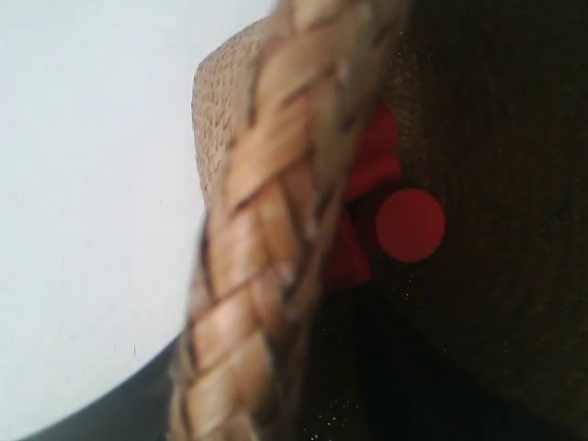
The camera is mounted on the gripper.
Camera-to-spot at pixel (x=64, y=399) range?
Answer: 30.0 centimeters
How far is the spot at pixel (x=24, y=124) away from the spot at pixel (x=118, y=107)?
Answer: 6.7 centimeters
Distance between the spot at pixel (x=47, y=189) and the spot at pixel (x=51, y=322) please
Answer: 9.5 centimeters
Tell me the distance between the camera and the spot at pixel (x=47, y=189).
Answer: 33.2 centimeters
Checking: how far is the spot at pixel (x=51, y=322) from my camera right now?
Answer: 31.0 centimeters
Estimate how far from the lens the spot at pixel (x=118, y=107) is.
Answer: 36.2 centimeters
